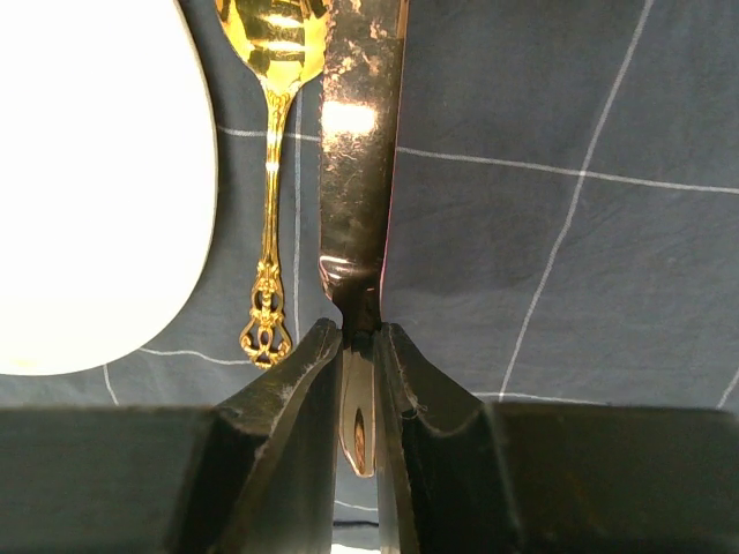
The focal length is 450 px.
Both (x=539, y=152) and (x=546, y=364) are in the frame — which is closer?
(x=539, y=152)

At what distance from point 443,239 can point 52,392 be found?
0.19 m

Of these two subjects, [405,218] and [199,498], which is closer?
[199,498]

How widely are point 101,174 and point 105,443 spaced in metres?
0.14

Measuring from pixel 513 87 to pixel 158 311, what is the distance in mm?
142

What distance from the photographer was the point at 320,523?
7.3 centimetres

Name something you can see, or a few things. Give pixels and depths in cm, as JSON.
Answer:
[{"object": "cloth", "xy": [554, 254], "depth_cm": 15.3}, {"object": "plate", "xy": [92, 173], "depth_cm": 14.3}, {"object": "spoon", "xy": [271, 173], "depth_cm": 14.5}, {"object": "knife", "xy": [360, 150], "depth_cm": 11.0}]

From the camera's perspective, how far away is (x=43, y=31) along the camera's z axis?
122 millimetres

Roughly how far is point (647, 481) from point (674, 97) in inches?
5.21

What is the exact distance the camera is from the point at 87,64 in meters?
0.12

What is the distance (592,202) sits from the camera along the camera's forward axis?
14.2 cm

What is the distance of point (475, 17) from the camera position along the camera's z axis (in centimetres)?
11.8

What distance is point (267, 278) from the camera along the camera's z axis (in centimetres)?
16.6

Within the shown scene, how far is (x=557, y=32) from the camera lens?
0.12 metres

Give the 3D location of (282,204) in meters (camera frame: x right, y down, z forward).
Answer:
(-0.028, -0.023, 0.151)

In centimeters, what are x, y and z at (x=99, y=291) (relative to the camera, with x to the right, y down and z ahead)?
(-10.0, 0.7, 16.8)

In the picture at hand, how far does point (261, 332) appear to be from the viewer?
181mm

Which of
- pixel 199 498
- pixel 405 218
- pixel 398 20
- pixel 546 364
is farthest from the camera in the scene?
pixel 546 364
